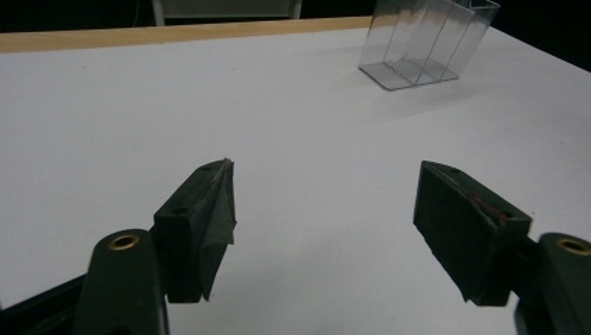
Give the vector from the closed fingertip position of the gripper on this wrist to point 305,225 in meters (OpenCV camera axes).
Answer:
(-0.003, 0.029, 0.080)

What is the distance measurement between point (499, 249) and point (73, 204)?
0.690 ft

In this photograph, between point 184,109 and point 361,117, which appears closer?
point 184,109

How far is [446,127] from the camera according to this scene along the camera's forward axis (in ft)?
0.988

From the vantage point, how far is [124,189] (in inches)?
7.55

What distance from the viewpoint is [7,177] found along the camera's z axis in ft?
0.605

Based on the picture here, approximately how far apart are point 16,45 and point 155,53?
0.154 m

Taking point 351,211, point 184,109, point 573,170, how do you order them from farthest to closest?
point 573,170 > point 184,109 > point 351,211

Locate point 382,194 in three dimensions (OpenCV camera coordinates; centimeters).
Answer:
(6.4, 2.0, 22.2)

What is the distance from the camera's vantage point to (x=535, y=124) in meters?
0.331

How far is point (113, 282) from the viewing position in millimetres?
55

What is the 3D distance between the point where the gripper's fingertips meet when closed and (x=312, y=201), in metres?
0.096

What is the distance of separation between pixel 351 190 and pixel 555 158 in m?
0.223

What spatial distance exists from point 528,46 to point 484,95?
0.271m

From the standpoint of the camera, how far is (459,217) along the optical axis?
0.080 metres

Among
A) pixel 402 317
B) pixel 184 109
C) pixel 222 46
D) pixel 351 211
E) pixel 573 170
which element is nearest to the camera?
pixel 402 317

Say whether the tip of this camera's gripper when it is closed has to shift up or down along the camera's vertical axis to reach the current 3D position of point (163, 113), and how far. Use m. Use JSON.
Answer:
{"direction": "up", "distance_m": 0.053}

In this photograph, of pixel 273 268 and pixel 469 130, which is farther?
pixel 469 130

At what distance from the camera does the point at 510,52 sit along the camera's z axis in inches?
19.20

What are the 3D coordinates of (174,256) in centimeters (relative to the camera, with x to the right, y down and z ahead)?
(-2.8, 2.0, 6.9)

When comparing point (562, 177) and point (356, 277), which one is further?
point (562, 177)

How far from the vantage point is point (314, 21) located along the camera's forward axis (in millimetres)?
521

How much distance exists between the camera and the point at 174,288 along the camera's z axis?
71 millimetres

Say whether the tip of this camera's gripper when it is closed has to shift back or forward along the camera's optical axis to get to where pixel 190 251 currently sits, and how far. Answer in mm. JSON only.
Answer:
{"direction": "back", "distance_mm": 45}

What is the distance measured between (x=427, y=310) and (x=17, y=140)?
0.932 feet

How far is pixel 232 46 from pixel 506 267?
0.357 m

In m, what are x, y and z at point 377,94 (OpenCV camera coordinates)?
(0.088, -0.080, 0.328)
